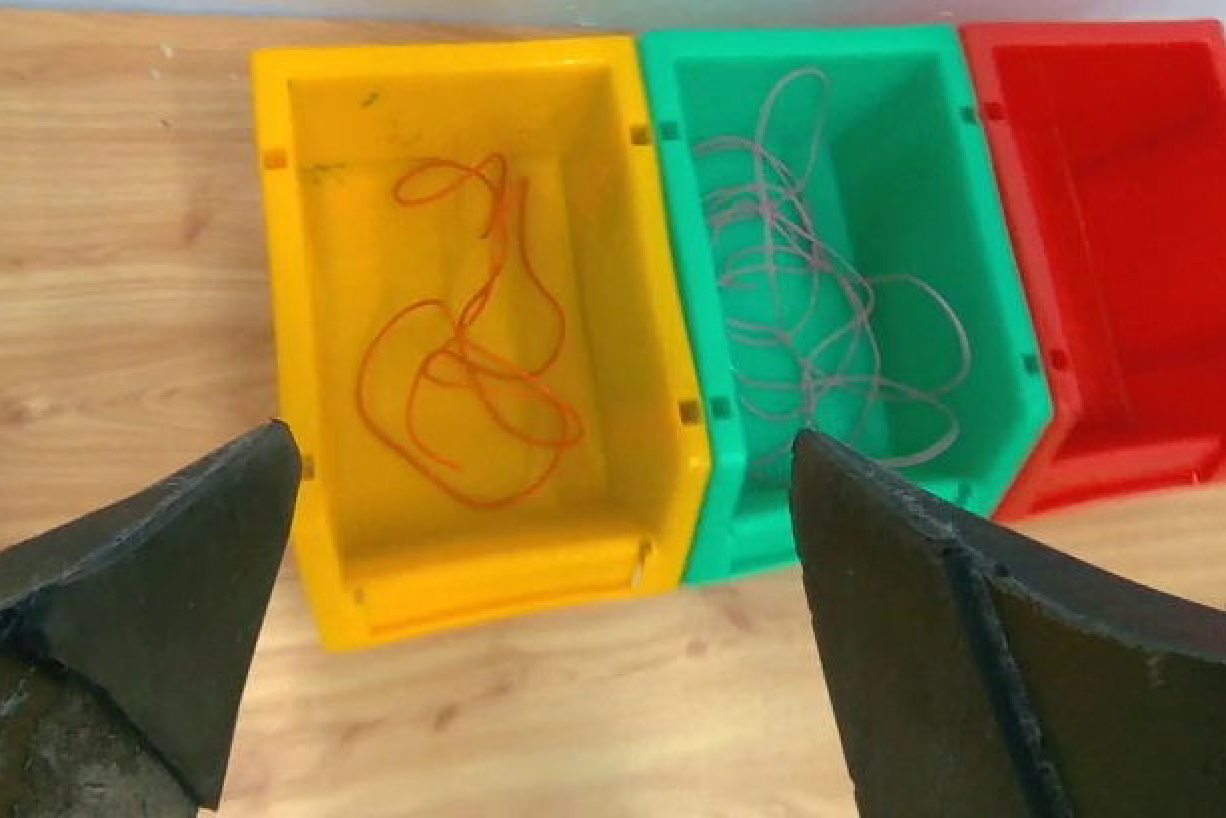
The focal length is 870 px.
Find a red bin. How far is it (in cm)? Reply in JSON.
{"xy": [1160, 281], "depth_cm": 35.9}
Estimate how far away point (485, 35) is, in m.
0.357
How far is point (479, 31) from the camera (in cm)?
35.6
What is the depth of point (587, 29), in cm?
36.5
